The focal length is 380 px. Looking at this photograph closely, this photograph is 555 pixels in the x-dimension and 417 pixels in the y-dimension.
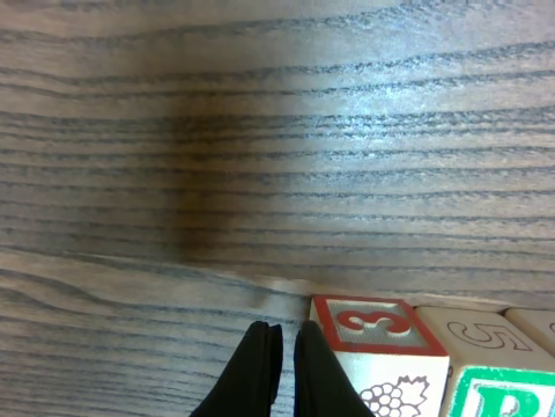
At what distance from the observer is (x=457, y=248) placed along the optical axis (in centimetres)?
11.4

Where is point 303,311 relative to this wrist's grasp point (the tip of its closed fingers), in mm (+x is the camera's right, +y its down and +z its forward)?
(10, -2, 22)

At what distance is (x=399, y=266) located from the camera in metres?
0.115

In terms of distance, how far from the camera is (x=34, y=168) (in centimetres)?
10.5

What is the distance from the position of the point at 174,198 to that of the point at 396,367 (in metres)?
0.073

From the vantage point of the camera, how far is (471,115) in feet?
0.347

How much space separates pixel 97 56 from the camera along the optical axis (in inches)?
3.92

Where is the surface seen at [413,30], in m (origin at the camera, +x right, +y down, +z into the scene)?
(0.036, -0.048, 0.101)

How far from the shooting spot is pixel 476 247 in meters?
0.114

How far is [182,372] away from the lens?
0.396ft

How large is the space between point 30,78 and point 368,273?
11.0cm

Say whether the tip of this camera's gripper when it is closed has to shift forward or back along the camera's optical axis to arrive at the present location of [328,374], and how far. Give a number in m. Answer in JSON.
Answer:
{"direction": "back", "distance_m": 0.029}

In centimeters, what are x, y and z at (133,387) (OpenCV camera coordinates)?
(-4.7, 5.8, 12.1)

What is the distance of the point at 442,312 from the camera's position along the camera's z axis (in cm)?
11.5

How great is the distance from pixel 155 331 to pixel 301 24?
100 millimetres

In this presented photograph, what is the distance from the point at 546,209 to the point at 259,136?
0.089 m

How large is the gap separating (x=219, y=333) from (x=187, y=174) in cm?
5.1

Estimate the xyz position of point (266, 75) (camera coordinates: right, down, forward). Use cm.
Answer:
(-0.3, -3.6, 10.2)

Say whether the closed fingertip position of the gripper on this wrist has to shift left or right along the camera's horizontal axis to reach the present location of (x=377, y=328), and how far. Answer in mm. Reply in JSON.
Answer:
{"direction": "right", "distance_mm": 28}

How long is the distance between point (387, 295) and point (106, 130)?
96 millimetres

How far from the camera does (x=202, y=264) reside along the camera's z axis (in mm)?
113

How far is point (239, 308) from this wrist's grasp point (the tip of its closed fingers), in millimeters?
24
